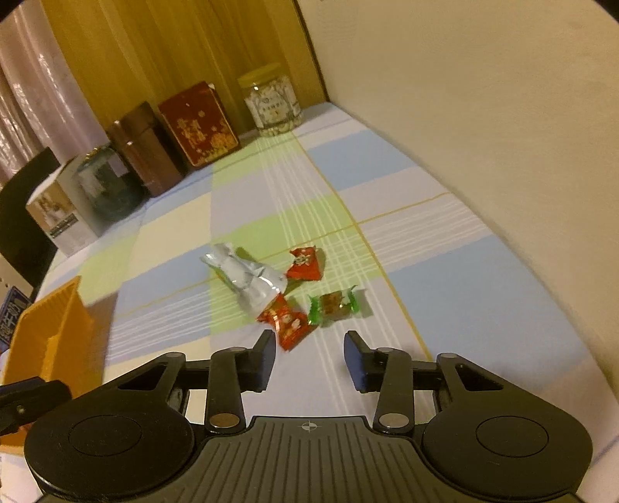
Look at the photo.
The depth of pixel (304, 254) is 27.8 centimetres.
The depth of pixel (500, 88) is 14.9 centimetres.
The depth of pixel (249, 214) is 38.4 centimetres.
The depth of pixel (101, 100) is 44.3 centimetres.
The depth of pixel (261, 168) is 46.7 centimetres.
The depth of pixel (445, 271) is 23.5 centimetres.
